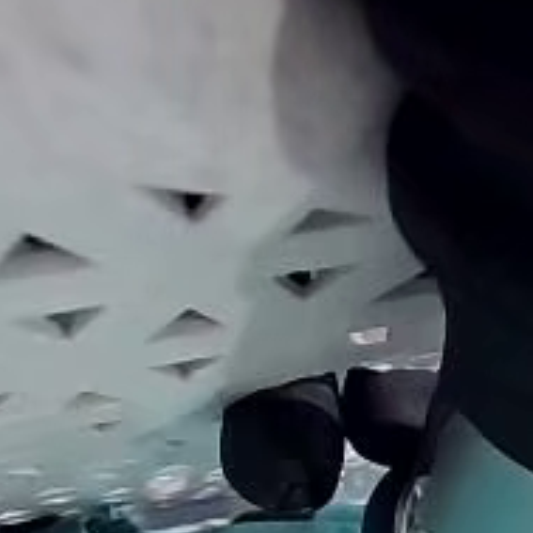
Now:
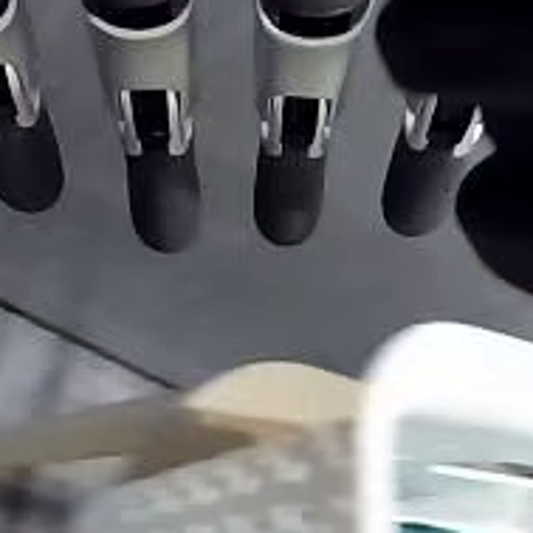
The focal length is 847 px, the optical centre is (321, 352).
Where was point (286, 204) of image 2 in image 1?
moved
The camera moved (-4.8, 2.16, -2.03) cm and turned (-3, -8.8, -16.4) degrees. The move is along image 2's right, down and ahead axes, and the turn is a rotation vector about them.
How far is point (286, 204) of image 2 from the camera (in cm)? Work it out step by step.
Same point in image 1: it moved, so can't triangulate
Depth ≈ 18.5 cm
